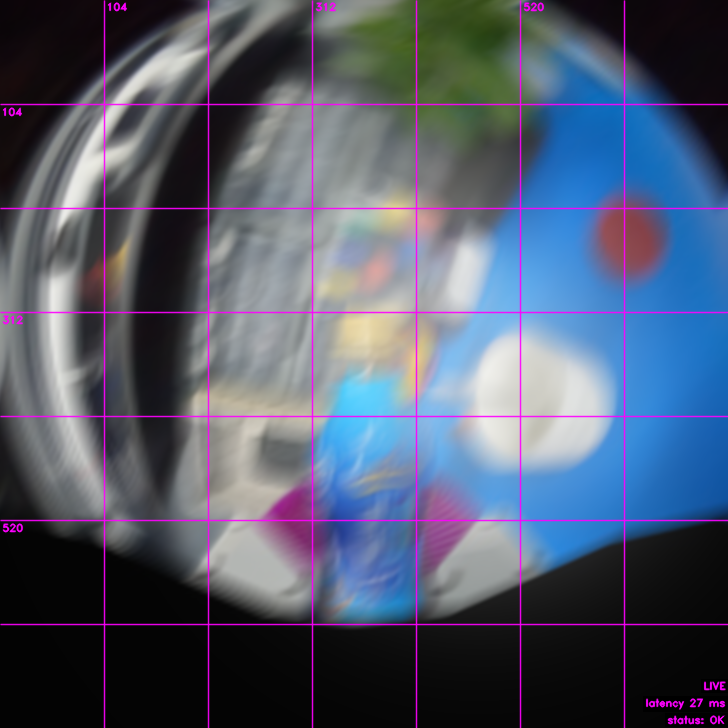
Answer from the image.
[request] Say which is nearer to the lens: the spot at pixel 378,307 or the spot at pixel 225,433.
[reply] The spot at pixel 378,307.
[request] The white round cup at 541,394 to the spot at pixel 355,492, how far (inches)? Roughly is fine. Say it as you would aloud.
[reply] Six inches.
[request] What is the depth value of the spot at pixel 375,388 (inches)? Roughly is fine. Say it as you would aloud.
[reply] Four inches.
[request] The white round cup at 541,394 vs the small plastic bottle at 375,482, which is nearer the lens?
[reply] The small plastic bottle.
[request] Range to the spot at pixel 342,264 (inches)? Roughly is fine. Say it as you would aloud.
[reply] Fifteen inches.
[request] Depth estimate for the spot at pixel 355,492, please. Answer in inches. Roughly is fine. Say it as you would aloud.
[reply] Four inches.
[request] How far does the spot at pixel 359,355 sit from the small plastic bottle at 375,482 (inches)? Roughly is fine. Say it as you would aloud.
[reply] Two inches.
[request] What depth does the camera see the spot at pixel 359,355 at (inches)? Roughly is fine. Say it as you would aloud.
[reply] Four inches.
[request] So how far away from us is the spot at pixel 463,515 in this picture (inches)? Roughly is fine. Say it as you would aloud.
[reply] Four inches.
